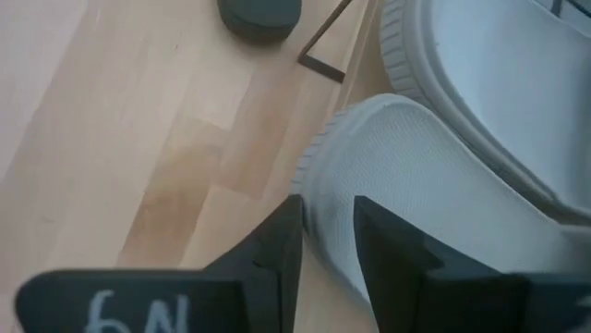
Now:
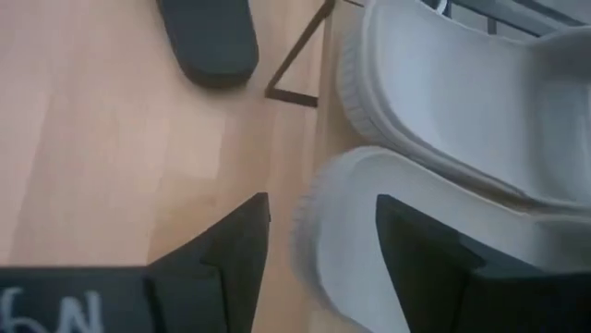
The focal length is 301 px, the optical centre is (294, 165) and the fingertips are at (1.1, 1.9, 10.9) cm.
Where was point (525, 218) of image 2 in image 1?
[552, 225]
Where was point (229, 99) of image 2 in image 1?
[261, 58]
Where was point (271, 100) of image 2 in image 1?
[301, 66]
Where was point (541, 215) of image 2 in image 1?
[569, 226]
